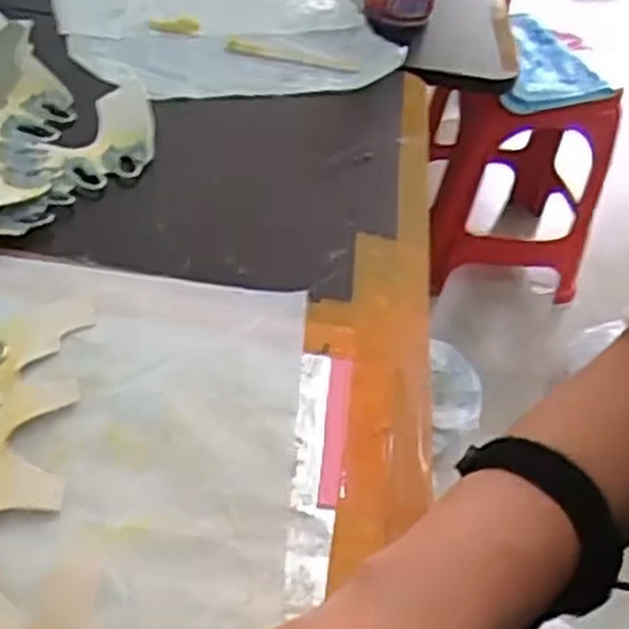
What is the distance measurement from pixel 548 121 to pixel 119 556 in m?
1.319

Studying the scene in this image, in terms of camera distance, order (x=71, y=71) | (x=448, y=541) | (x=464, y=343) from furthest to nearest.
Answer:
(x=464, y=343), (x=71, y=71), (x=448, y=541)

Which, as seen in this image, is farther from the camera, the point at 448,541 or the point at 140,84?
the point at 140,84

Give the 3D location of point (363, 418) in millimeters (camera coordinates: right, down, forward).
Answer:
(23, 51, 420)

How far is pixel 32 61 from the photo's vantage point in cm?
59.3

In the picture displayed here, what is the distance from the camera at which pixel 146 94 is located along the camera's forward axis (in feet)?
2.034

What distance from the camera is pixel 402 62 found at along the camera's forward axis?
2.229 ft

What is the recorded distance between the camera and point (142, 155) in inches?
21.87

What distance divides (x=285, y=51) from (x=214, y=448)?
0.424 m

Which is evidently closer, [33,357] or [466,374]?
[33,357]

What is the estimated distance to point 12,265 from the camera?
0.466m

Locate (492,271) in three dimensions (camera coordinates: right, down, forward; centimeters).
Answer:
(35.5, -8.8, 173.4)

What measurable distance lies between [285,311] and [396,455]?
0.106m

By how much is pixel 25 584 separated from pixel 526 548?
0.626 ft

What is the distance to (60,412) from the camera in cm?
38.8

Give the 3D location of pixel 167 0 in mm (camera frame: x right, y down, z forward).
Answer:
(-132, -282, 736)

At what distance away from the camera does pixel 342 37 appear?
743mm

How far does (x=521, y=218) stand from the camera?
2048mm

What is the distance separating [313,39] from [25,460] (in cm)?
49.1

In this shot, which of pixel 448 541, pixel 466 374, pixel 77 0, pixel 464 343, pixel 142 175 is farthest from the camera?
pixel 464 343

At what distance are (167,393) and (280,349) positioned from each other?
69 millimetres

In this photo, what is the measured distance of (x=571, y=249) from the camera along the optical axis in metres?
1.693
